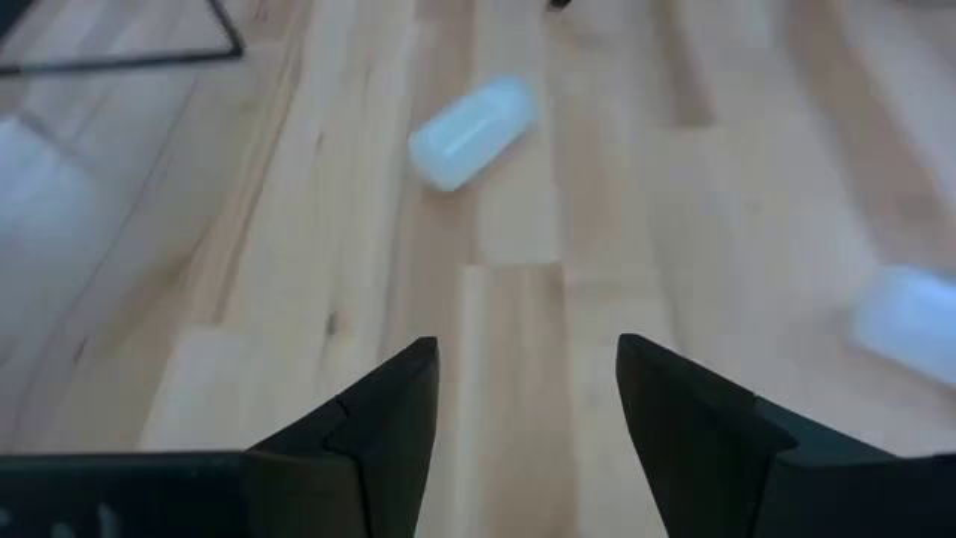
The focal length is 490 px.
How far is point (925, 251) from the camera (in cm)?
20.7
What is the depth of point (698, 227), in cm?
22.4
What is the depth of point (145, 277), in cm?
24.1
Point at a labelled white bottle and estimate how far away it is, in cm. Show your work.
Location: (459, 141)
Edge pixels: (453, 103), (495, 157)
Size in the image = sqrt((495 - 453)^2 + (157 - 103)^2) = 68 px
True size ≈ 3.4 cm
Depth = focal length * true size / size in the image = 490 * 3.4 / 68 = 24.5 cm
